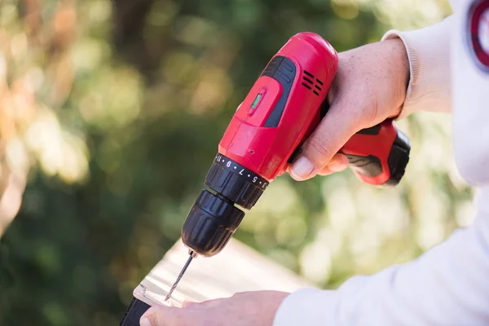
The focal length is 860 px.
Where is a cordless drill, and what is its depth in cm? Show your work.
Pixel: (281, 143)
Endpoints: (166, 297), (337, 64)
Size in pixels = sqrt((337 - 166)^2 + (297 - 64)^2) = 289 px
Actual size: about 22.9 cm
Depth = focal length * actual size / size in pixels = 860 * 22.9 / 289 = 68.1 cm
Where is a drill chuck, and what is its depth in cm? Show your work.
Pixel: (221, 206)
Endpoints: (194, 251), (244, 167)
Size in pixels = sqrt((244 - 194)^2 + (251 - 167)^2) = 98 px
Actual size: about 7.6 cm
Depth = focal length * actual size / size in pixels = 860 * 7.6 / 98 = 66.7 cm
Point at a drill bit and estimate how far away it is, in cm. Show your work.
Pixel: (181, 275)
Endpoints: (165, 301), (193, 252)
Size in pixels = sqrt((193 - 165)^2 + (301 - 252)^2) = 56 px
Actual size: about 4.5 cm
Depth = focal length * actual size / size in pixels = 860 * 4.5 / 56 = 69.1 cm
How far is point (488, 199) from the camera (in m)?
0.53
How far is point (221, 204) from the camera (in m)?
0.67
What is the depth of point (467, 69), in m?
0.54
